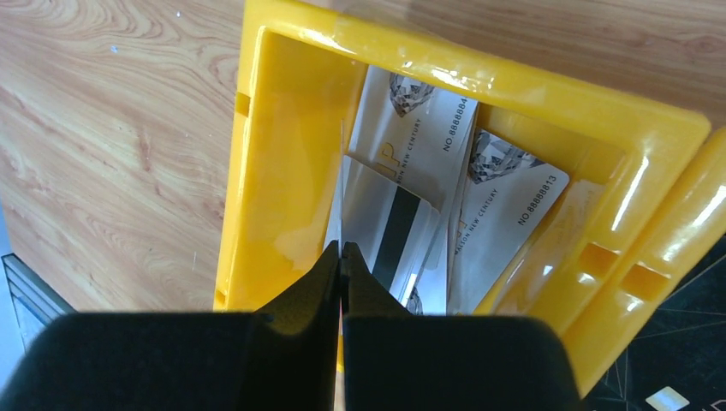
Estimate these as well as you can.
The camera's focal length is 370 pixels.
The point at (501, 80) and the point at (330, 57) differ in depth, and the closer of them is the point at (501, 80).
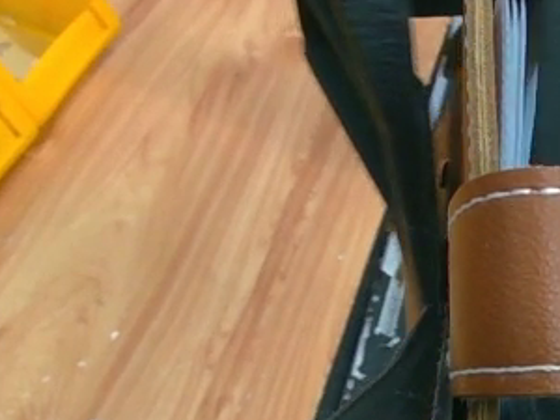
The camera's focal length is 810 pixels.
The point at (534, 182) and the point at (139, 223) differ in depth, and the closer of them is the point at (534, 182).
